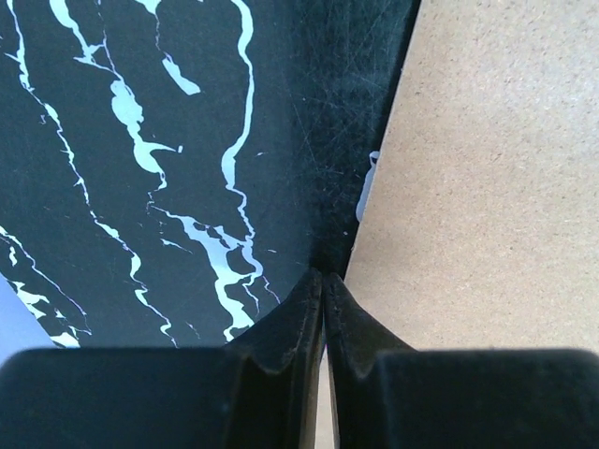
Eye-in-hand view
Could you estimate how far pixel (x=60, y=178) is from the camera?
13.6 cm.
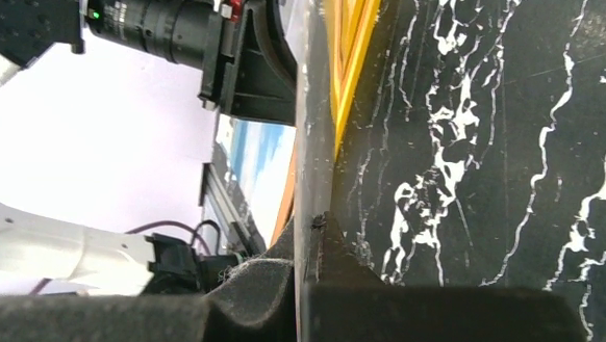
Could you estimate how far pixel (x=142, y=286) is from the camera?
56.2 cm.
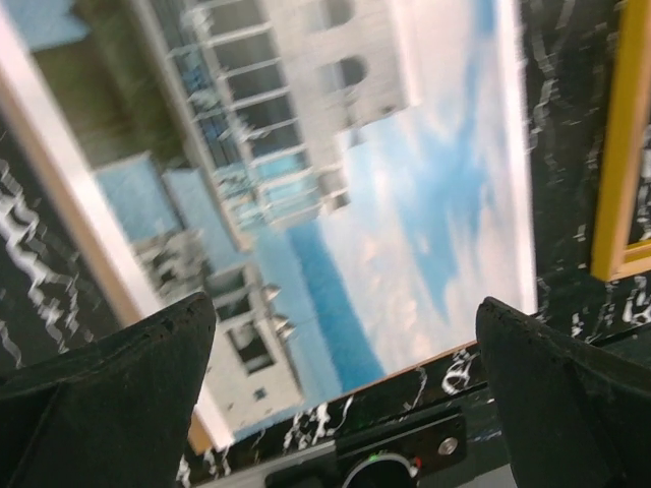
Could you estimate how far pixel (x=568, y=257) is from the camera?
38.0 cm.
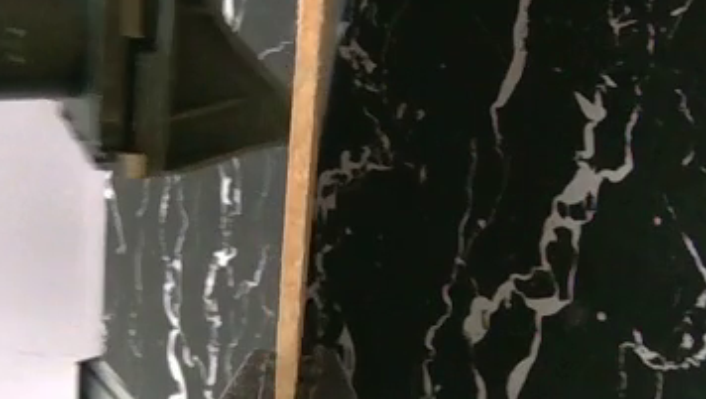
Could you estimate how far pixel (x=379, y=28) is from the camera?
37.0 cm.
